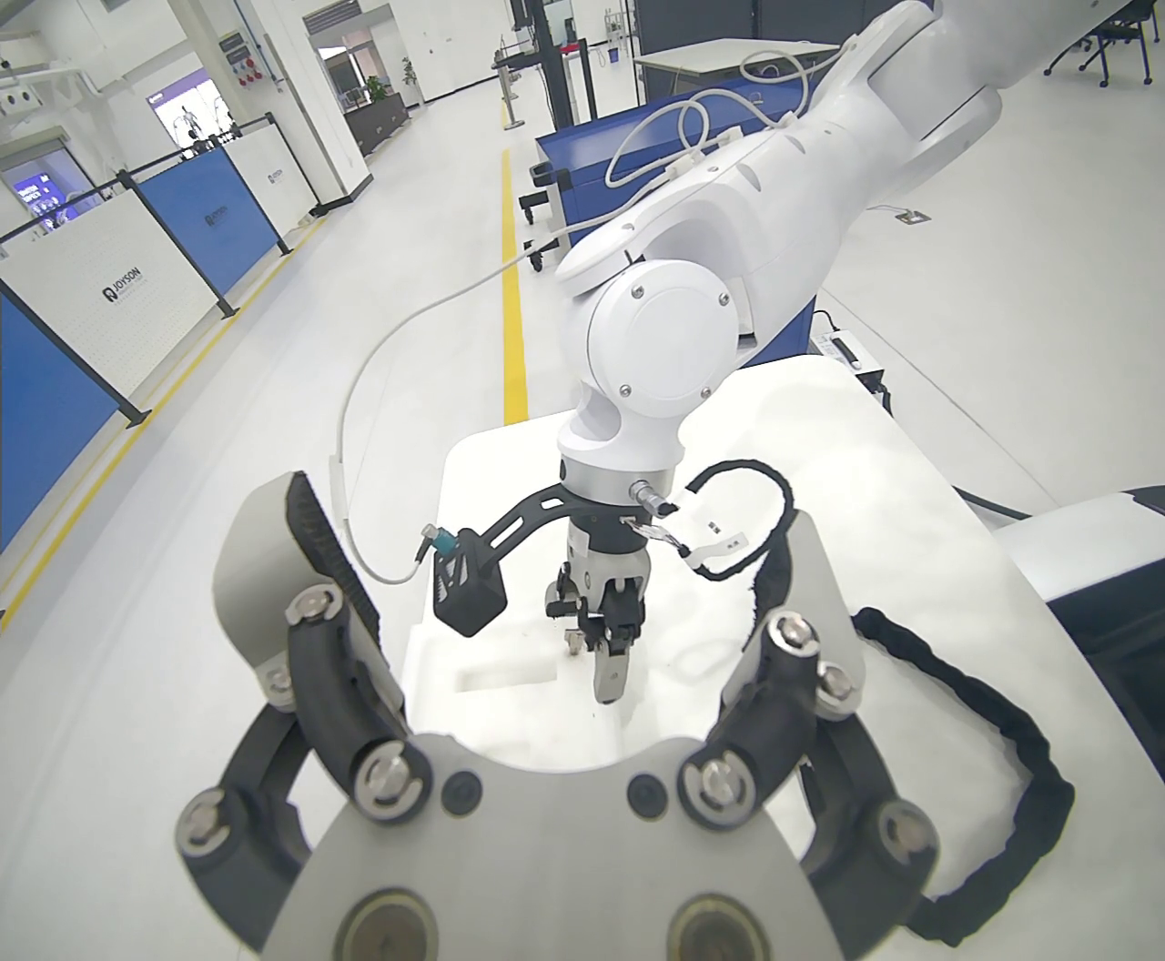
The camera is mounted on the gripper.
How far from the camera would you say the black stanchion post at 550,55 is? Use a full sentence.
The depth of the black stanchion post at 550,55 is 208.6 cm.
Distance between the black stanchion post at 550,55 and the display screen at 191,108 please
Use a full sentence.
The vector from the black stanchion post at 550,55 to the display screen at 191,108 has a length of 475.7 cm.
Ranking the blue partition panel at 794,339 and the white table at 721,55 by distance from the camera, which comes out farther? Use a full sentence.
Ranking the blue partition panel at 794,339 and the white table at 721,55 by depth, the farther comes out as the white table.
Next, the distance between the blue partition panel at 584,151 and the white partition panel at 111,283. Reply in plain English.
Straight-line distance, the blue partition panel at 584,151 to the white partition panel at 111,283: 348.1 cm.
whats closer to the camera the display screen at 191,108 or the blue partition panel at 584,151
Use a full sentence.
The nearer to the camera, of the display screen at 191,108 and the blue partition panel at 584,151, is the blue partition panel.
